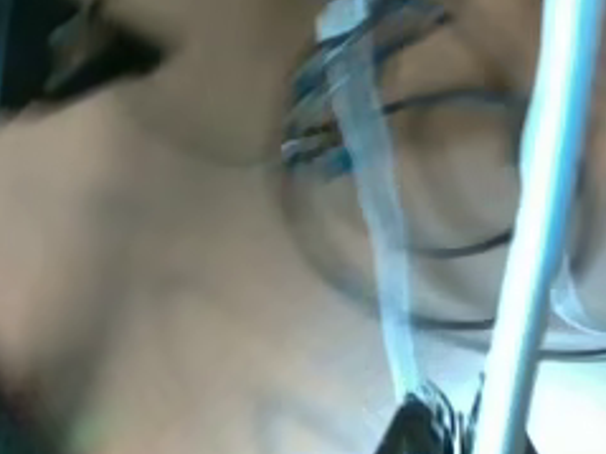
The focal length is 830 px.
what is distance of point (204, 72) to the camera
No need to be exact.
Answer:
541 millimetres
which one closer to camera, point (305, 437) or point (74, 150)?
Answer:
point (305, 437)
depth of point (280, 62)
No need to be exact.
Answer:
499 millimetres
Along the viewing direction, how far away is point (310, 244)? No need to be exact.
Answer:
474 millimetres
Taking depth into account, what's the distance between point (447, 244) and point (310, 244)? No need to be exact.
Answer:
90 millimetres
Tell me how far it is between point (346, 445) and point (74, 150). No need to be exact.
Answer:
308 millimetres
